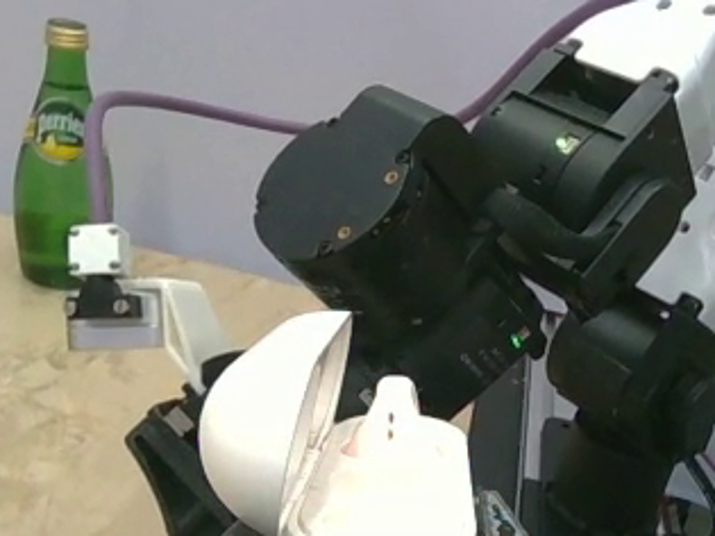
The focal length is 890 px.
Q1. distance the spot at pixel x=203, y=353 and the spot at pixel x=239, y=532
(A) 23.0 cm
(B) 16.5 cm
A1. (A) 23.0 cm

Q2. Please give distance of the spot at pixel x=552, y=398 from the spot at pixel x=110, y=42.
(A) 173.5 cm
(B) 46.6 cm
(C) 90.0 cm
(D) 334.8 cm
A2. (B) 46.6 cm

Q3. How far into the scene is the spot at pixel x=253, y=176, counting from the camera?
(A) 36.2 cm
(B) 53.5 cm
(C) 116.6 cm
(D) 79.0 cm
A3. (D) 79.0 cm

